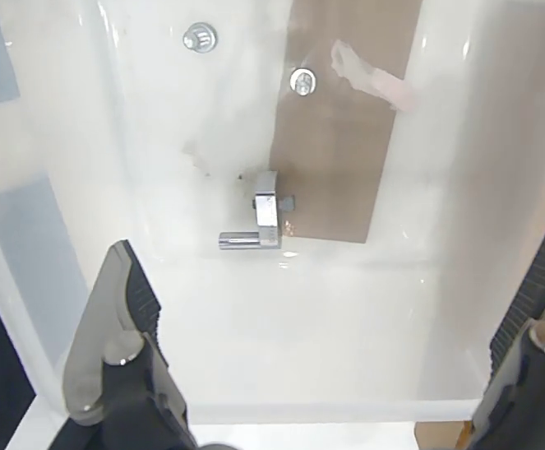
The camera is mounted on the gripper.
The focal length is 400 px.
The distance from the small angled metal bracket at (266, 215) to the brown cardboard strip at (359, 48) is 0.093 metres.
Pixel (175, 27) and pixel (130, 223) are 0.110 metres apart.
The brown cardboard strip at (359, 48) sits 0.181 metres from the camera.
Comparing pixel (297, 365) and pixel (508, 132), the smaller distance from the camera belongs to pixel (508, 132).
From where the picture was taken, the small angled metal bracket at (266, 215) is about 0.205 metres away.
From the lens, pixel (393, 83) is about 0.188 metres away.
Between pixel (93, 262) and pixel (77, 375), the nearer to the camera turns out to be pixel (77, 375).
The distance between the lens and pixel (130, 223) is 0.236 metres.
